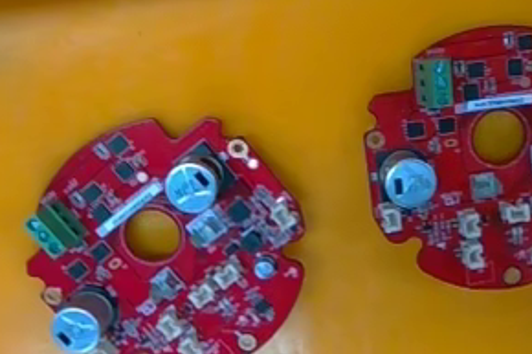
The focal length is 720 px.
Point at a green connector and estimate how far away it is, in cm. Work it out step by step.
Location: (433, 83)
Edge pixels: (433, 59), (433, 109)
Size in pixels = 109 - 59 = 50 px
True size ≈ 1.5 cm
Depth = focal length × true size / size in pixels = 720 × 1.5 / 50 = 21.6 cm
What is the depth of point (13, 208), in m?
0.24
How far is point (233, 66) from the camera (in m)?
0.23
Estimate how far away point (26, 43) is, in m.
0.23
